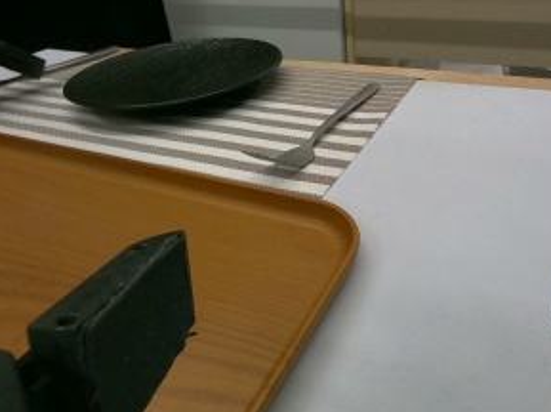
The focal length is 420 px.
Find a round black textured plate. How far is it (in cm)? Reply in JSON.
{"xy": [176, 73], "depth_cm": 43.4}
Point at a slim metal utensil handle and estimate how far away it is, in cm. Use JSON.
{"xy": [372, 86], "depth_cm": 38.8}
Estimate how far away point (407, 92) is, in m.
0.38
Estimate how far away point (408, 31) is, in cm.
135.6
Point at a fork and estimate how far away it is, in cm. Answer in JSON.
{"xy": [294, 159], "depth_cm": 28.8}
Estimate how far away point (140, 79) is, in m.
0.42
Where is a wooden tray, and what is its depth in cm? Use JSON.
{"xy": [44, 205], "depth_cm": 25.7}
